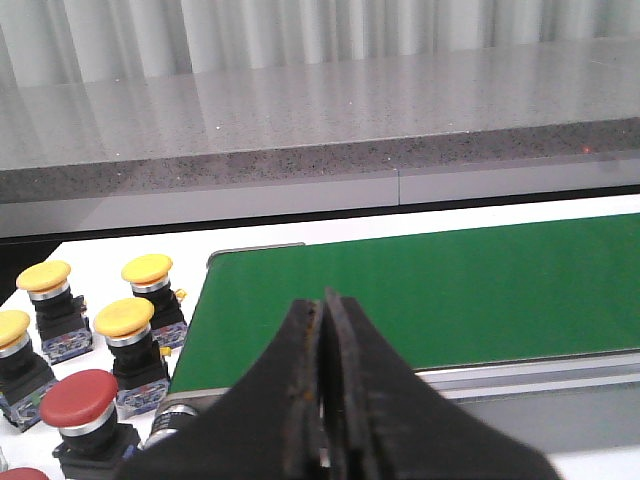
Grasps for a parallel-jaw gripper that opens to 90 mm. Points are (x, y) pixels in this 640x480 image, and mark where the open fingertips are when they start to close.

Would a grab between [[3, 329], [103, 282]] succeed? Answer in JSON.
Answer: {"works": true}

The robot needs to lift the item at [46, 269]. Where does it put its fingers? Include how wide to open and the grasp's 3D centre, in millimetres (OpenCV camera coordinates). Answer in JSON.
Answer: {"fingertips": [[13, 318], [94, 289]], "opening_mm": 61, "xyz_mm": [-215, 69, 400]}

